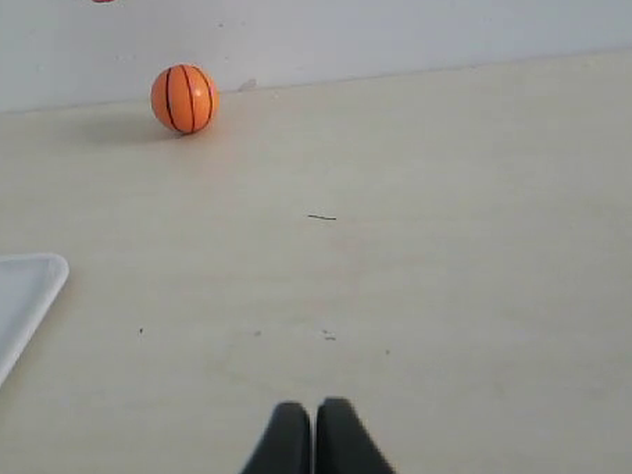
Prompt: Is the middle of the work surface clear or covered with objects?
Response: The middle of the work surface is clear, apart from a few small dark marks.

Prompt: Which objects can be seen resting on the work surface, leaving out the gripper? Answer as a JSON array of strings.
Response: ["orange ball with black lines", "white tray-like object"]

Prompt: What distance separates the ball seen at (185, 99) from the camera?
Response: 0.608 m

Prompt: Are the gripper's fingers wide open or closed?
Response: Closed, or very nearly

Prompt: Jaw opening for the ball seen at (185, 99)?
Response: 0.060 m

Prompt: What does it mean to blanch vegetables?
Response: Boil briefly, then chill in ice water

